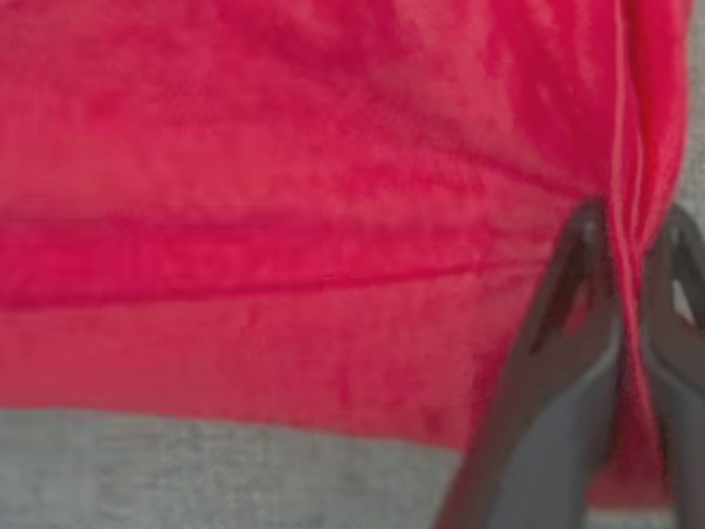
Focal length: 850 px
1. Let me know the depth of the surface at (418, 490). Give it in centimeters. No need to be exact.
12 centimeters.
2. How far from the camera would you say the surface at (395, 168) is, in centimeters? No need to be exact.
12 centimeters.
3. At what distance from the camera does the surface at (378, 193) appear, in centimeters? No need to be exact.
12 centimeters.
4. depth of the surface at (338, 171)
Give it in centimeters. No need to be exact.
12 centimeters.
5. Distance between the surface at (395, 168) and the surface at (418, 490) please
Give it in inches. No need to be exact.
2 inches.
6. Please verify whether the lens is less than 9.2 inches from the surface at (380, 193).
Yes.
